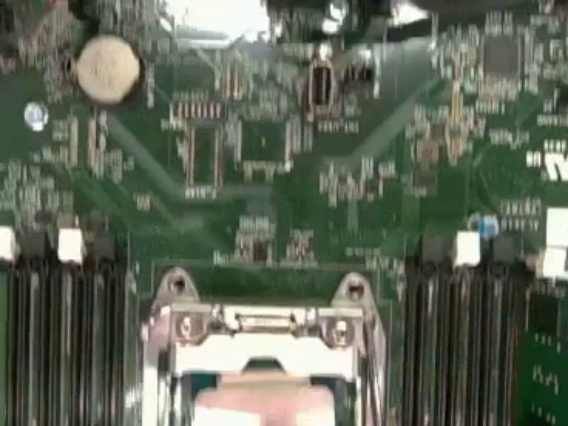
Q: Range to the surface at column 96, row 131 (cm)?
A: That's 19.1cm.
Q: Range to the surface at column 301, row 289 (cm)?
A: That's 19.3cm.
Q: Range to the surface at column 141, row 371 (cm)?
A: That's 18.8cm.
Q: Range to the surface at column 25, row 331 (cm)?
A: That's 18.6cm.
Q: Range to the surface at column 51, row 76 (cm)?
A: That's 19.0cm.
